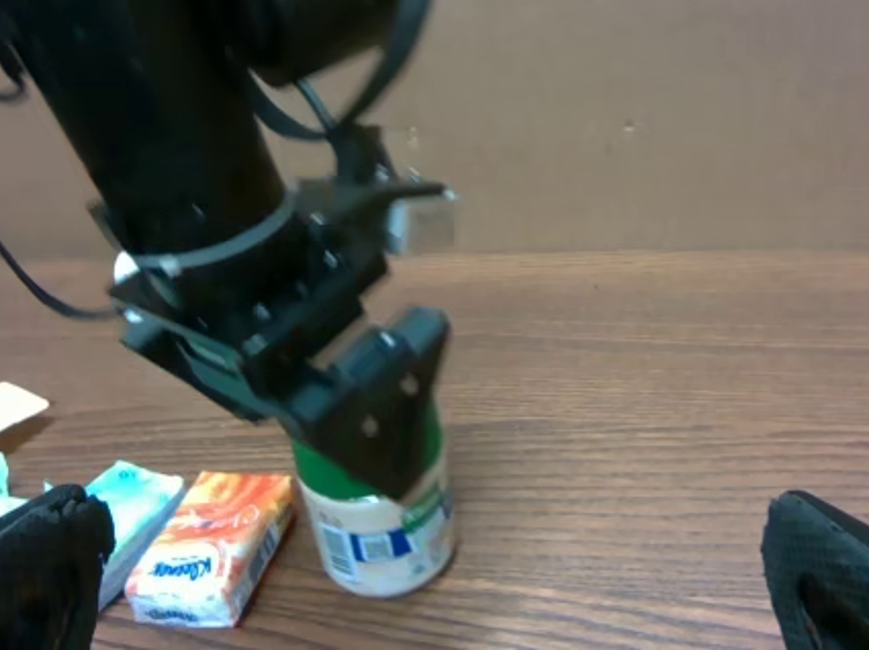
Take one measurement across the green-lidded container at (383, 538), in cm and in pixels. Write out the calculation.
Actual size ≈ 6.0 cm
Opposite edges: (313, 528), (446, 490)
Size in pixels = sqrt((446 - 313)^2 + (528 - 490)^2) = 138 px
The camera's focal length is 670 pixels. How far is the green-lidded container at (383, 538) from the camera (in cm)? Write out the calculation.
Distance = focal length * actual size / size in pixels = 670 * 6.0 / 138 = 29.1 cm
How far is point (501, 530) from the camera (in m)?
0.330
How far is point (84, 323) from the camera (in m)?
0.593
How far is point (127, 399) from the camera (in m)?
0.474
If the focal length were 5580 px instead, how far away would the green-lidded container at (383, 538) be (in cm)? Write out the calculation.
Distance = focal length * actual size / size in pixels = 5580 * 6.0 / 138 = 242.6 cm
